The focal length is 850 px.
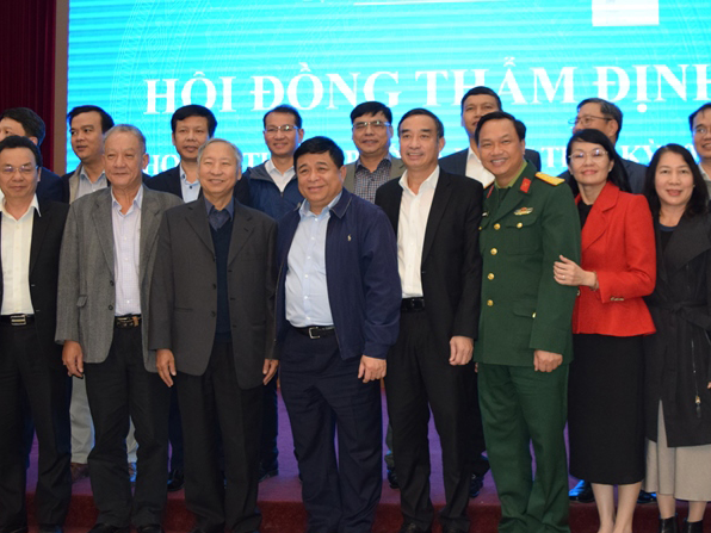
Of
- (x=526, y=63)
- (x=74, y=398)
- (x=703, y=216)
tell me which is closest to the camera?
(x=703, y=216)

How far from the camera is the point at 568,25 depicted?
555 cm

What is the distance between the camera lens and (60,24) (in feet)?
20.3

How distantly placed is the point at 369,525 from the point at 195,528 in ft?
2.24

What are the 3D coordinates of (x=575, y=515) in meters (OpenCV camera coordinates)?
(0.88, 1.00, 3.41)

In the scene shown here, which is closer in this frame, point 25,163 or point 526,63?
point 25,163

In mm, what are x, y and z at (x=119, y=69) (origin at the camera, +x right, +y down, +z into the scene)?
(-1678, -1403, 6040)

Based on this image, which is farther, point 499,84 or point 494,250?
point 499,84

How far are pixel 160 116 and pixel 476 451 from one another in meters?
3.53

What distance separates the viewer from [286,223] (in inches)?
129

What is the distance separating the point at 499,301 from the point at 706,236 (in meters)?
0.75

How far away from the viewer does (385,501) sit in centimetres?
350

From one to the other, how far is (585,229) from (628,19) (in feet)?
10.2

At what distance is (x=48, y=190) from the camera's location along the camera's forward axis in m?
3.82

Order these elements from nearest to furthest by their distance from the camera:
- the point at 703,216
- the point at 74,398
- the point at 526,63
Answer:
the point at 703,216 → the point at 74,398 → the point at 526,63

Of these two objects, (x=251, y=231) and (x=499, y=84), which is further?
(x=499, y=84)

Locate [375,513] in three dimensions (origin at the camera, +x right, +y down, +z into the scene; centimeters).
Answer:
(8, 100, 345)

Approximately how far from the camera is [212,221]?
325 cm

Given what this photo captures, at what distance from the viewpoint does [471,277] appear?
3078 mm

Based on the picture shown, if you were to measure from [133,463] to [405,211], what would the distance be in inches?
72.2

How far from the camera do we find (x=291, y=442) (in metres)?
4.51

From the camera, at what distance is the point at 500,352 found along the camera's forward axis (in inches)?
117

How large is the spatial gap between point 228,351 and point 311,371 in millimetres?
336
